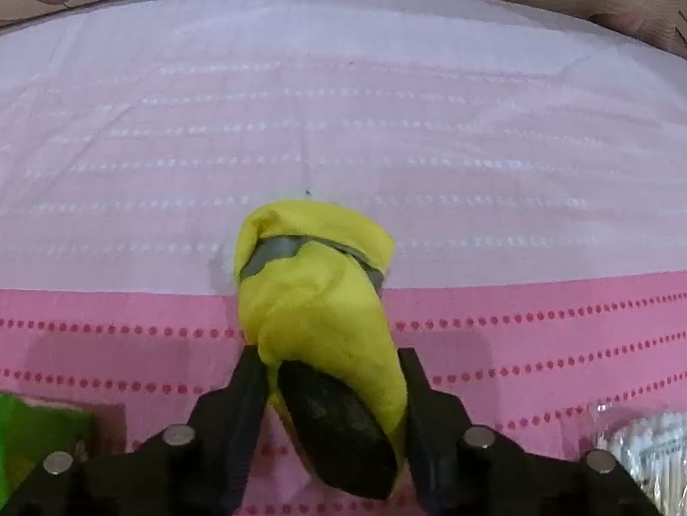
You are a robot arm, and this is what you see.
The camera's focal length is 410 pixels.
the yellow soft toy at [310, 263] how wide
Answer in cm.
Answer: 3.6 cm
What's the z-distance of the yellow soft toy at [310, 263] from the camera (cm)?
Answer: 11.3 cm
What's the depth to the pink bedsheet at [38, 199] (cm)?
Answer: 15.0 cm
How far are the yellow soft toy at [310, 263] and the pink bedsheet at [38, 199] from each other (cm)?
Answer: 13.2 cm
